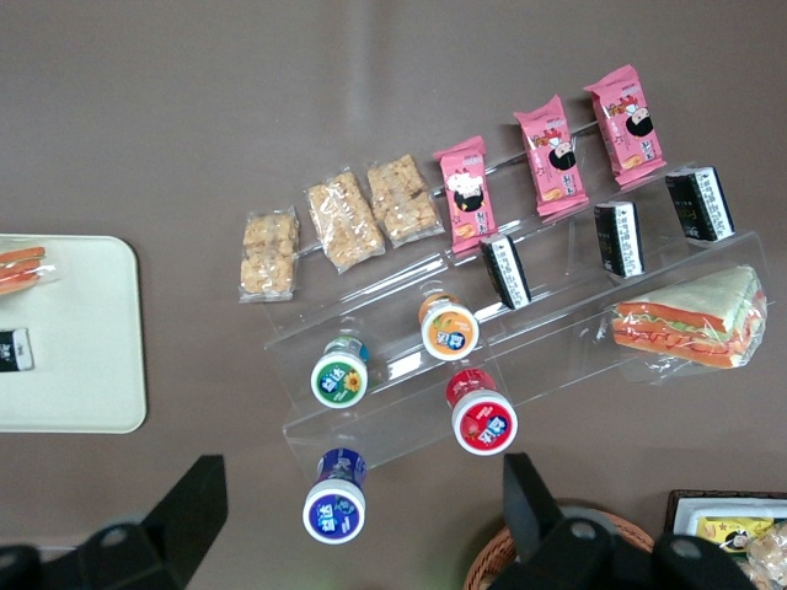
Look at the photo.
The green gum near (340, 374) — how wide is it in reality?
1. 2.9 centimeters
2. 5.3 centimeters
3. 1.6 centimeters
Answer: 2.
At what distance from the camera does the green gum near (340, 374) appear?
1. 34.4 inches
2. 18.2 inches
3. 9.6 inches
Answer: 2.
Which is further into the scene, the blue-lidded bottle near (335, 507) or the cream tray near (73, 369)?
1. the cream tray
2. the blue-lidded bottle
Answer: 1.
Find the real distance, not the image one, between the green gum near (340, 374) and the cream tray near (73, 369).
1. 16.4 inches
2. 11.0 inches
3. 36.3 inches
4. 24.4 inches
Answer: 1.
